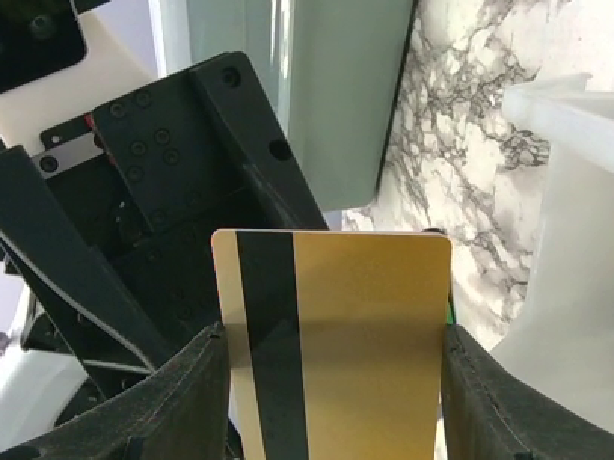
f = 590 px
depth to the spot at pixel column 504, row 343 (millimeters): 244
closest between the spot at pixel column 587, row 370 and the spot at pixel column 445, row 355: spot at pixel column 445, row 355
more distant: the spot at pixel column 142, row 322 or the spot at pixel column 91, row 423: spot at pixel column 142, row 322
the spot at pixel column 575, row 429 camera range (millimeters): 76
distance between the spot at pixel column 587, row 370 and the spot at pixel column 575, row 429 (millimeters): 183
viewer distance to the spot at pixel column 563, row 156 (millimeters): 220
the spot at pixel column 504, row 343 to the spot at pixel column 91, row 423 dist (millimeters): 195
